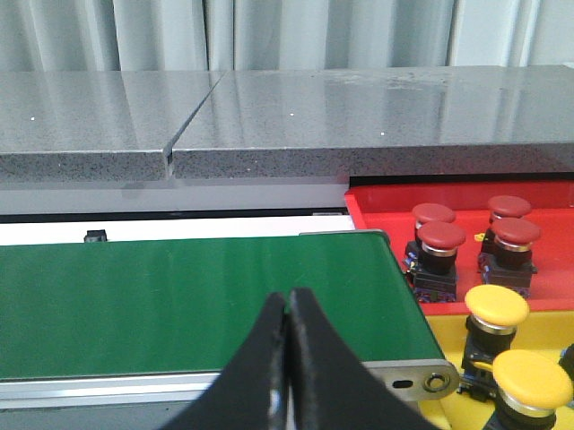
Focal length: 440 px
The z-distance from the camera to the surface at column 387, row 340 is 26.8 cm.
The distance of the surface at column 336, row 414 from the surface at column 15, row 142 is about 59.8 cm.
Relative to the camera, the surface at column 15, row 142 sits at a depth of 54.6 cm.
Depth-wise, the surface at column 15, row 166 exceeds the surface at column 207, row 405 by 45.4 cm.
The distance between the camera and the surface at column 336, row 414 comes out to 6.3 cm.
The depth of the surface at column 43, row 153 is 51.4 cm.
The depth of the surface at column 289, row 68 is 109.3 cm.
